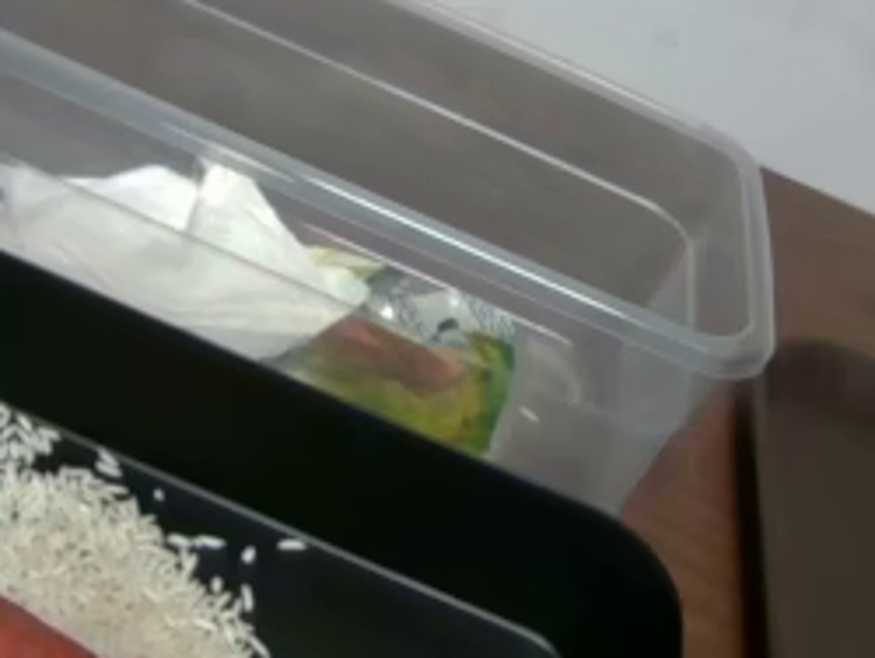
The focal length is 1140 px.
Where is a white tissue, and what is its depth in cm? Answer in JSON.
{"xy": [180, 243], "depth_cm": 30.5}
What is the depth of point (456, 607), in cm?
30.3
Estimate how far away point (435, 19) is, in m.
0.387
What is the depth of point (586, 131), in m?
0.383
